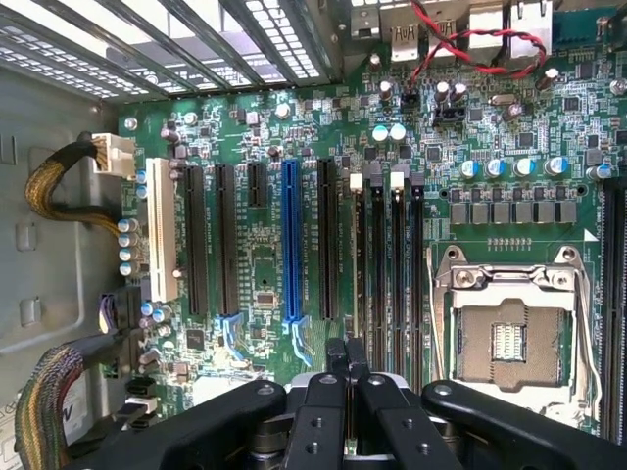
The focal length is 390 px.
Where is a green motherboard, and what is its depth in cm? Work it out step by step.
Position in the image: (421, 224)
Edge pixels: (175, 235), (602, 235)
Apparent size = 602 − 175 = 427 px
Physical size ≈ 23.6 cm
Distance = focal length × physical size ÷ apparent size = 390 × 23.6 ÷ 427 = 21.6 cm
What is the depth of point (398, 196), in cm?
20.3
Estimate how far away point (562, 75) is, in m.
0.191
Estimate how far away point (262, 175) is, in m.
0.222
